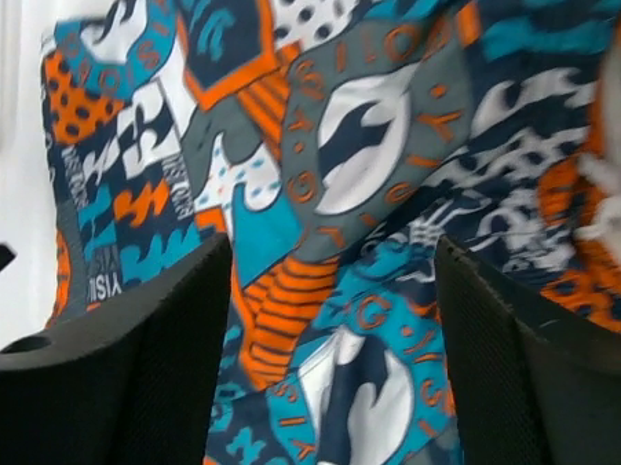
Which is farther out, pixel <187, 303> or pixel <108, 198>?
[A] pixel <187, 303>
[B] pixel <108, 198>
B
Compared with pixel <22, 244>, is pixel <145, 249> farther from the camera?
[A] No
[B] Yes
A
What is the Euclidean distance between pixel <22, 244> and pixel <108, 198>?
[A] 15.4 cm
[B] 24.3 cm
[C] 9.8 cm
A
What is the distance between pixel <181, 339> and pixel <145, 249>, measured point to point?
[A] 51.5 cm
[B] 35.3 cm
B
